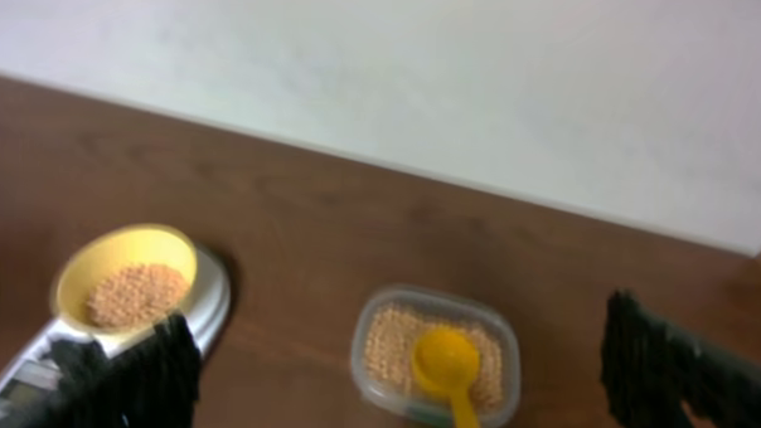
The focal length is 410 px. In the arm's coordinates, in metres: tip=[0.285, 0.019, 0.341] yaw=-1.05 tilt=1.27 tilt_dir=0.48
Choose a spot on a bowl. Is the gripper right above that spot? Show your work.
Bowl: at (144, 243)
Spot straight below the gripper: below the image
Error right in the image ≈ -0.222 m
Error up in the image ≈ 0.240 m
Image right, in the arm's axes = (cos(yaw), sin(yaw)) = (cos(-1.05), sin(-1.05)) = (0.498, -0.867)
Image up, in the arm's axes = (-sin(yaw), cos(yaw)) = (0.867, 0.498)
Move = error right · image right + error up · image up = -0.222 · (0.498, -0.867) + 0.240 · (0.867, 0.498) = (0.098, 0.312) m
New position = tip + move = (0.285, 0.019) + (0.098, 0.312) = (0.383, 0.331) m
Distance to move = √(0.098² + 0.312²) = 0.327 m
Lined up (within 0.02 m)? 0.327 ≥ 0.02, so no
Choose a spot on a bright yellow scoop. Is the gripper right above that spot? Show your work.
Bright yellow scoop: at (446, 354)
Spot straight below the gripper: below the image
Error right in the image ≈ 0.098 m
Error up in the image ≈ 0.151 m
Image right, in the arm's axes = (cos(yaw), sin(yaw)) = (cos(-1.05), sin(-1.05)) = (0.498, -0.867)
Image up, in the arm's axes = (-sin(yaw), cos(yaw)) = (0.867, 0.498)
Move = error right · image right + error up · image up = 0.098 · (0.498, -0.867) + 0.151 · (0.867, 0.498) = (0.180, -0.010) m
New position = tip + move = (0.285, 0.019) + (0.180, -0.010) = (0.465, 0.009) m
Distance to move = √(0.180² + (-0.010)²) = 0.180 m
Lined up (within 0.02 m)? 0.180 ≥ 0.02, so no
